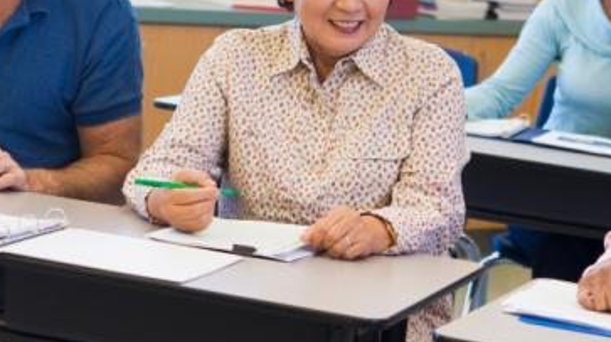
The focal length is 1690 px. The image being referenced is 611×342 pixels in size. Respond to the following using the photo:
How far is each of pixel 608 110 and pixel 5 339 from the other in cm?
223

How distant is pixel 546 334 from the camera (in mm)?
2215

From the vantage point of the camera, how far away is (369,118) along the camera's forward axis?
2841 mm

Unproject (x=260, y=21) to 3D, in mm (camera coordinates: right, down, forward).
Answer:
(-147, -486, 5490)

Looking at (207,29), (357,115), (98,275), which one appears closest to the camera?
(98,275)

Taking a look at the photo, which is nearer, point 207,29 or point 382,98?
point 382,98

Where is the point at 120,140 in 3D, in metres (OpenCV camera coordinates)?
(-0.35, -0.06, 3.19)

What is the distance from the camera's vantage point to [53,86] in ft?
10.3

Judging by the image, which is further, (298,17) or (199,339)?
(298,17)

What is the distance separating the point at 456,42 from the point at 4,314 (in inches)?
147

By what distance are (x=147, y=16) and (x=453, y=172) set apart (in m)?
2.53

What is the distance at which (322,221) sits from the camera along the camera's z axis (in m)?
2.61

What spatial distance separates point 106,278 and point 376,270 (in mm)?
422

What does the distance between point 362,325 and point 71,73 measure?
3.69ft

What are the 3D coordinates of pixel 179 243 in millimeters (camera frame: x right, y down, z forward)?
(-192, 110, 2585)

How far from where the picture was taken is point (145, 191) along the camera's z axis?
2.73 meters

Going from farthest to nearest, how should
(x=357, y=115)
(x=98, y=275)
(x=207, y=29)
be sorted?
(x=207, y=29) → (x=357, y=115) → (x=98, y=275)

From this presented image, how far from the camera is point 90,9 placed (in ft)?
10.4

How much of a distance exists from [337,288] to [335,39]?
0.63 meters

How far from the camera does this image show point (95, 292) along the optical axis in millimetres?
2425

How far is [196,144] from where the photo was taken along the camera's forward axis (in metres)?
2.89

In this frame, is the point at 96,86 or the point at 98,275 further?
the point at 96,86

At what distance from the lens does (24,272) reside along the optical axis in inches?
96.6
